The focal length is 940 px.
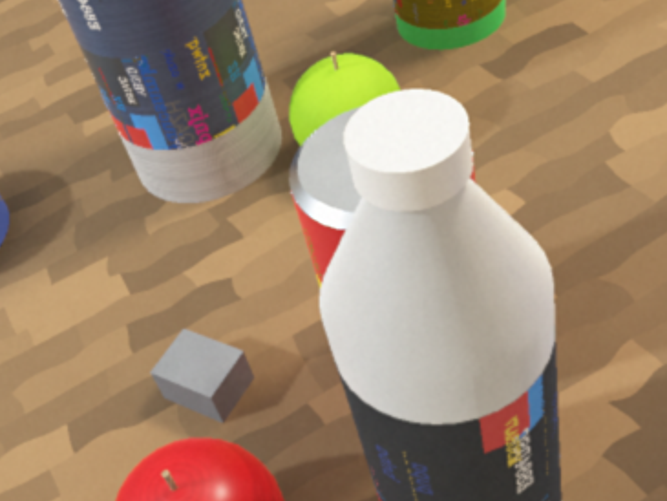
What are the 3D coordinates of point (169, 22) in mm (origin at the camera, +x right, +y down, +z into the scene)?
(-78, -107, 438)

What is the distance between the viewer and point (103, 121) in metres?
0.590

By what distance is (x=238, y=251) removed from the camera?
1.603 feet

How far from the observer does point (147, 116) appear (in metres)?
0.476

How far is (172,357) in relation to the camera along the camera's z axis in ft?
1.384

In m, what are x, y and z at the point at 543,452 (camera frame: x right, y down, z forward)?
(0.064, 0.062, 0.296)

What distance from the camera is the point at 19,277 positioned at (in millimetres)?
507

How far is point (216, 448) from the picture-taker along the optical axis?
34.4 cm

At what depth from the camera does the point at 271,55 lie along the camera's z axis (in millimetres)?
603

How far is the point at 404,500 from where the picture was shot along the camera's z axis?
30.7cm

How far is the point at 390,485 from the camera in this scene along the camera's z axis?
1.006 feet
